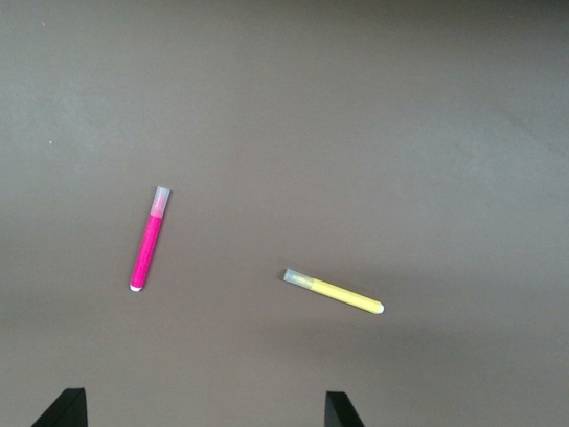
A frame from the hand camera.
Prompt: To help someone find the yellow pen seen at 372,306, should I tell them to look left of the pink pen seen at 152,232 in the image?
Response: No.

Prompt: If a gradient fades the image to black at its top edge, which of the yellow pen seen at 372,306 or the pink pen seen at 152,232 would be dimmed more?
Response: The pink pen.

Prompt: Would the pink pen seen at 152,232 have to move leftward in the image to sit directly above or below the yellow pen seen at 372,306?
Response: No.

